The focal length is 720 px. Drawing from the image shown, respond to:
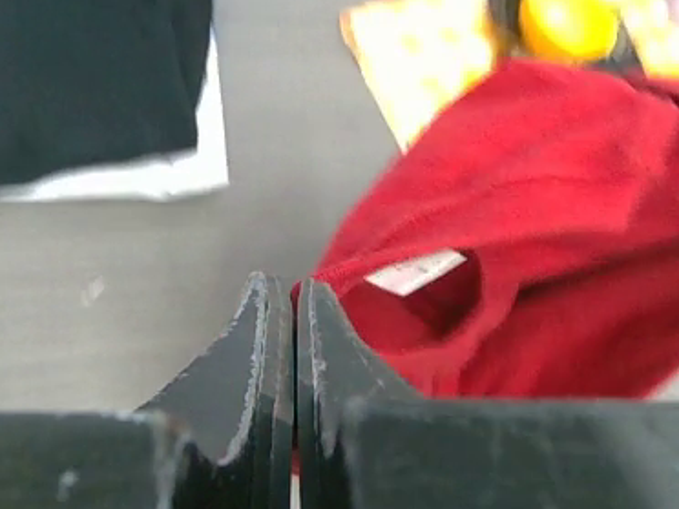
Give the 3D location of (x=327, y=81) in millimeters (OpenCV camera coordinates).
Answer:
(-12, -170, 692)

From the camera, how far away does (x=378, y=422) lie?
3.5cm

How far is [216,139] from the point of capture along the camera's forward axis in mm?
589

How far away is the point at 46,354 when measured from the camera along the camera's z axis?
0.50m

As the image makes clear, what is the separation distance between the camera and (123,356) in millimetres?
521

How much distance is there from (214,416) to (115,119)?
1.602 ft

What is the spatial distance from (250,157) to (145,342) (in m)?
0.19

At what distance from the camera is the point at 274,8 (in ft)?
2.31

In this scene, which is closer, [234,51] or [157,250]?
[157,250]

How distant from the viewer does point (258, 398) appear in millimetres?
85

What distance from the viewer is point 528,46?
77.7 centimetres

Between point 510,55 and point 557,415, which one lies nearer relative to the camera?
point 557,415

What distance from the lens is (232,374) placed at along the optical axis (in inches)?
3.63

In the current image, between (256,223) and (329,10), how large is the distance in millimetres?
267

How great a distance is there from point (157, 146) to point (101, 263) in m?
0.10

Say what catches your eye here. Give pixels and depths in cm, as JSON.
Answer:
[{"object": "white shirt", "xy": [134, 170], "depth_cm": 54.3}, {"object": "folded black shirt", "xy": [24, 57], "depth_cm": 51.5}]

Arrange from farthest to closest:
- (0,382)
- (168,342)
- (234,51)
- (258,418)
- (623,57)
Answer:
(623,57) → (234,51) → (168,342) → (0,382) → (258,418)

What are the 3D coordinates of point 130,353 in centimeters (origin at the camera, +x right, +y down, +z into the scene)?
(-15.3, 7.2, 52.4)
